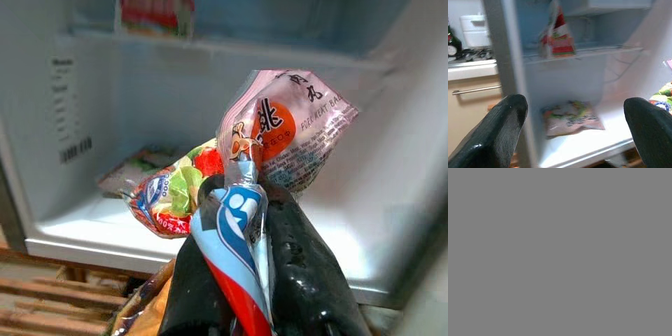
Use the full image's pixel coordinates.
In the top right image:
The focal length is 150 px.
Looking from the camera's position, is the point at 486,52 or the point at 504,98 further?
the point at 486,52

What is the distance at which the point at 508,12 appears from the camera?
17.8 centimetres

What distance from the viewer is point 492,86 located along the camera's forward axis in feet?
2.185

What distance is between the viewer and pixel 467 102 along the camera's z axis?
0.643m

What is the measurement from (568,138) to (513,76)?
0.237 meters

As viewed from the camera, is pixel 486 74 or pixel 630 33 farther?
pixel 486 74

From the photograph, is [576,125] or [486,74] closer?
[576,125]

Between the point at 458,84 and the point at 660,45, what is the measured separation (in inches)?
27.37

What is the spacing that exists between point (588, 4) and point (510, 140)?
1.110 feet

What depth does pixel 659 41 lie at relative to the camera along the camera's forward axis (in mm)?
363

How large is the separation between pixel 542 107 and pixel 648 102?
0.418 meters

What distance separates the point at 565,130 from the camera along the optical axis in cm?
38.1

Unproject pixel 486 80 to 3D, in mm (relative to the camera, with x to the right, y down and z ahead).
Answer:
(-305, -14, 647)

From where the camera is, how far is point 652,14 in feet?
1.200

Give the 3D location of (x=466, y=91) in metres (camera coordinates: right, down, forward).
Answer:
(-0.378, 0.032, 0.626)

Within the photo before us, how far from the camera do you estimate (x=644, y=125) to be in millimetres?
77

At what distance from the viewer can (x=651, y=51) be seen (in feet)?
1.276
